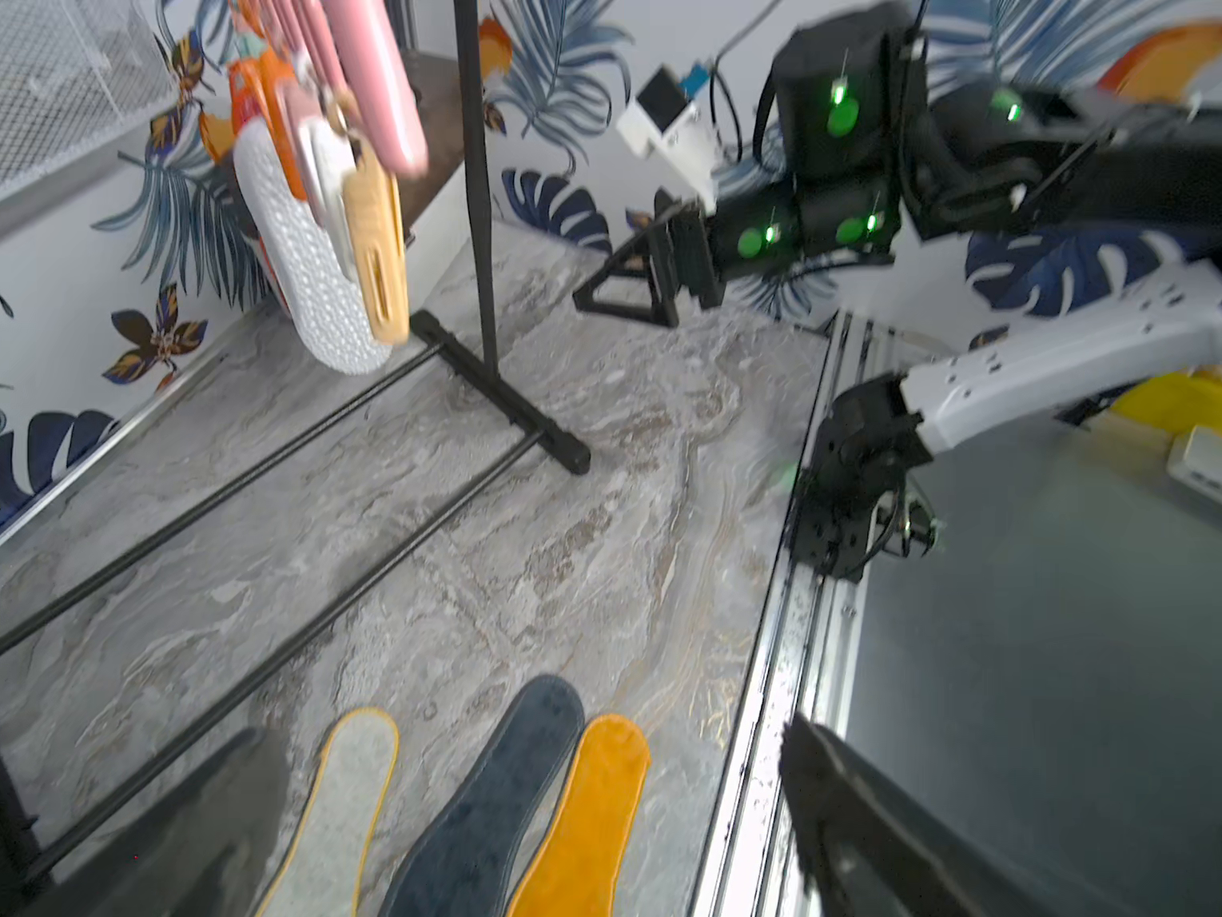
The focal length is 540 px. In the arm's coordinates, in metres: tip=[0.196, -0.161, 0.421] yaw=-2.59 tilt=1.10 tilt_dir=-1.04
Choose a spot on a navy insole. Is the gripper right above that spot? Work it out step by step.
Navy insole: pixel (443, 907)
Spot straight below the gripper: (518, 847)
Error right in the image ≈ -0.055 m
Error up in the image ≈ -0.036 m
Image right, in the arm's axes = (cos(yaw), sin(yaw)) = (cos(-2.59), sin(-2.59)) = (-0.852, -0.524)
Image up, in the arm's axes = (-sin(yaw), cos(yaw)) = (0.524, -0.852)
Move = error right × image right + error up × image up = -0.055 × (-0.852, -0.524) + (-0.036) × (0.524, -0.852) = (0.028, 0.059) m
Target = tip + move = (0.196, -0.161) + (0.028, 0.059) = (0.224, -0.102) m
Distance to move = √(0.028² + 0.059²) = 0.065 m
Lined up (within 0.02 m)? 0.065 ≥ 0.02, so no
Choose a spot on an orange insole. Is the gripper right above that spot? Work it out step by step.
Orange insole: pixel (560, 907)
Spot straight below the gripper: (518, 847)
Error right in the image ≈ 0.033 m
Error up in the image ≈ -0.036 m
Image right, in the arm's axes = (cos(yaw), sin(yaw)) = (cos(-2.59), sin(-2.59)) = (-0.852, -0.524)
Image up, in the arm's axes = (-sin(yaw), cos(yaw)) = (0.524, -0.852)
Move = error right × image right + error up × image up = 0.033 × (-0.852, -0.524) + (-0.036) × (0.524, -0.852) = (-0.047, 0.013) m
Target = tip + move = (0.196, -0.161) + (-0.047, 0.013) = (0.149, -0.148) m
Distance to move = √((-0.047)² + 0.013²) = 0.049 m
Lined up (within 0.02 m)? 0.049 ≥ 0.02, so no
